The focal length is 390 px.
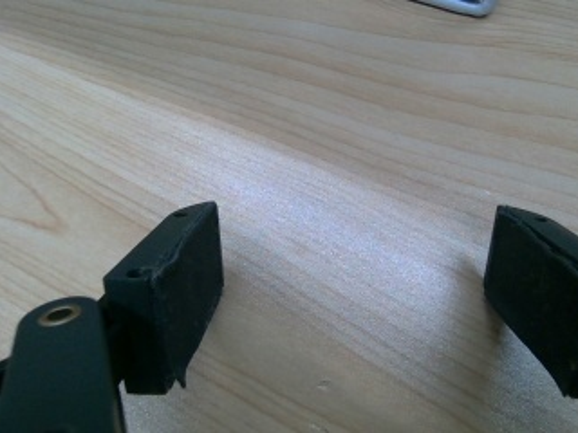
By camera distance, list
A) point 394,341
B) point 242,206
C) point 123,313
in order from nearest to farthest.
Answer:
point 123,313, point 394,341, point 242,206

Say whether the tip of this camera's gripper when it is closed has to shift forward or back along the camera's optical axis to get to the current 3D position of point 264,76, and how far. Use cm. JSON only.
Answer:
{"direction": "forward", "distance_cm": 3.2}

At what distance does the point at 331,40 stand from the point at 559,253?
11.7cm

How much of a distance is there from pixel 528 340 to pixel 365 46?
118 millimetres

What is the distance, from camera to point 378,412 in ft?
0.29

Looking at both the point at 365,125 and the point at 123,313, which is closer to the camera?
the point at 123,313

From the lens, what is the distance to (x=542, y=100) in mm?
131

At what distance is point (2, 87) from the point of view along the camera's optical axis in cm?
14.8

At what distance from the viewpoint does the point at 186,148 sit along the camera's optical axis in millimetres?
130

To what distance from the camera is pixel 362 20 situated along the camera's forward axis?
0.15 metres

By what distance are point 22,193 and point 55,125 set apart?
1.06 inches

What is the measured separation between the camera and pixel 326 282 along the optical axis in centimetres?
10.6

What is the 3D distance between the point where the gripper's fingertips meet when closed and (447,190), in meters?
0.03

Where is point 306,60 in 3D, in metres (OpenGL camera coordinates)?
(0.007, 0.058, -0.146)

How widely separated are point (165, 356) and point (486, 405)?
74 mm

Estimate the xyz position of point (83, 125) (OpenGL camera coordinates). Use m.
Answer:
(-0.068, 0.031, -0.138)

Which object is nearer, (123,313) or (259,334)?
(123,313)

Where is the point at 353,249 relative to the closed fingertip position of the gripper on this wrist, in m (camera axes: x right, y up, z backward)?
(0.000, -0.003, 0.002)

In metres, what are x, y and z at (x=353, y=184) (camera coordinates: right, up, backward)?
(0.020, 0.010, -0.119)

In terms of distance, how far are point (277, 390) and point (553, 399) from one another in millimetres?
66

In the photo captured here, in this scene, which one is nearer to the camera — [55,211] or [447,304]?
[447,304]

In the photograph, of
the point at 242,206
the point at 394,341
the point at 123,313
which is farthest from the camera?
the point at 242,206

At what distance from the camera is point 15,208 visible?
0.406ft

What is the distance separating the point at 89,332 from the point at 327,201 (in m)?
0.07

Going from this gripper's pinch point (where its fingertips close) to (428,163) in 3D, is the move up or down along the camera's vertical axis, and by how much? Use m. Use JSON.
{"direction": "up", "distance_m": 0.023}

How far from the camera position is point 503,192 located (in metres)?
0.12

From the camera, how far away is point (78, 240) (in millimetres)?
117
